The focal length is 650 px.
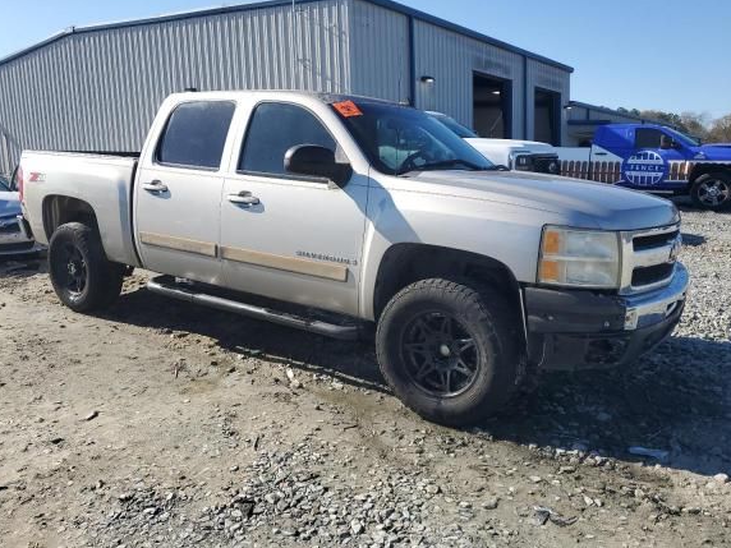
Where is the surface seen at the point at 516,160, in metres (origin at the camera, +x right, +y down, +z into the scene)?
(2.42, -1.82, 10.48)

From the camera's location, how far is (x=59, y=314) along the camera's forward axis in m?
6.35

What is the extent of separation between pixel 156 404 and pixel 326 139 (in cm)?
208

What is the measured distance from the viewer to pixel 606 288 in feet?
11.5

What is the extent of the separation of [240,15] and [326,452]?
50.8ft

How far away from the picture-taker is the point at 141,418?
159 inches

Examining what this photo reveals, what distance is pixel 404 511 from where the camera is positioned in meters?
3.04

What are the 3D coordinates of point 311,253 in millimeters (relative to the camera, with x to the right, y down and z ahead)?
(-360, -136, 4325)

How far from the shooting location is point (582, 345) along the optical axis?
3.47 m

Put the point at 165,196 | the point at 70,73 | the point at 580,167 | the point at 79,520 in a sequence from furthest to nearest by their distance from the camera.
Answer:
1. the point at 70,73
2. the point at 580,167
3. the point at 165,196
4. the point at 79,520

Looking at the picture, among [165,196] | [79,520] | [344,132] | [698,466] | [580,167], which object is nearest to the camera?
[79,520]

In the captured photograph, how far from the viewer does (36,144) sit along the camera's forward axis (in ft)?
75.3

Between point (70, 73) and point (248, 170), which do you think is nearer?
point (248, 170)

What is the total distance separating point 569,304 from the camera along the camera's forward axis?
344 cm

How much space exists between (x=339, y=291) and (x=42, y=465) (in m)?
1.96

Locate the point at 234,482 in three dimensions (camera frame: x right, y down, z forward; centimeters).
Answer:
(-65, 104, 327)

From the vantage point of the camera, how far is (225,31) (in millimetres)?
17040

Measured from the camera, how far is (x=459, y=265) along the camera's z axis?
13.2 feet

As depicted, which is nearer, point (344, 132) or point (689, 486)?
point (689, 486)

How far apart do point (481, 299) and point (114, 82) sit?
19.1 metres

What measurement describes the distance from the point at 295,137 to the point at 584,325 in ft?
7.68

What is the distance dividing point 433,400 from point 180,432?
1502mm

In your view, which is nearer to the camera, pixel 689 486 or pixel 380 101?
pixel 689 486
